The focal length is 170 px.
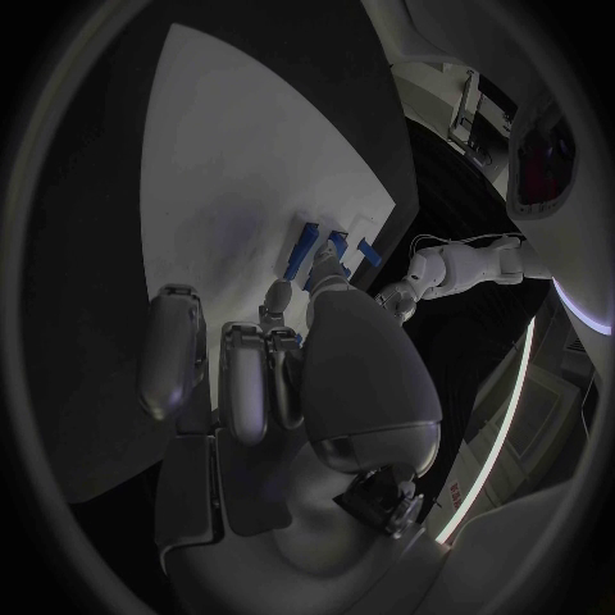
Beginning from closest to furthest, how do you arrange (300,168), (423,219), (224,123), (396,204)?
(224,123), (300,168), (396,204), (423,219)

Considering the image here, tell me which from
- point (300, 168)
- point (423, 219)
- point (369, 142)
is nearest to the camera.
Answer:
point (300, 168)

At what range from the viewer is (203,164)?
0.067 metres

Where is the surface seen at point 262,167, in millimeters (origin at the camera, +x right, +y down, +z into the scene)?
(-25, -69, 92)

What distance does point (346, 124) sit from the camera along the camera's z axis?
113 mm

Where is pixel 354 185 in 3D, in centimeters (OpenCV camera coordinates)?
(5.7, -11.0, 17.2)

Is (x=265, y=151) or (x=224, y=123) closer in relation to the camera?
(x=224, y=123)

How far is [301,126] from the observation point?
9.1 centimetres

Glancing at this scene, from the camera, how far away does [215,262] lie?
4.31 inches

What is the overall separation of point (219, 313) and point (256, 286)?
0.132ft

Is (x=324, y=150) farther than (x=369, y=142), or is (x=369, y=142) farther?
(x=369, y=142)

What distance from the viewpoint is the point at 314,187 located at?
0.441 ft

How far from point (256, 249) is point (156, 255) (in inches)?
2.93

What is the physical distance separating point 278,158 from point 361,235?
206 millimetres

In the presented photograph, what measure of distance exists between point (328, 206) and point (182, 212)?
0.443 ft

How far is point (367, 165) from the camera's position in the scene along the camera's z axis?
0.166m

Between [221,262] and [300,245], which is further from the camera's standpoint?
[300,245]

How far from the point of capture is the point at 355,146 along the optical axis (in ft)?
0.446

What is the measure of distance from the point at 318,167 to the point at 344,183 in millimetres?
48

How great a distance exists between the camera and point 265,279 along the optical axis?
0.166 m

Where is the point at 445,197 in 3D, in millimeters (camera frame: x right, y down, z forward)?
(1037, -636, 911)

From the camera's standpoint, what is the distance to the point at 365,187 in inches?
7.57

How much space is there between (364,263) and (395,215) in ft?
0.409
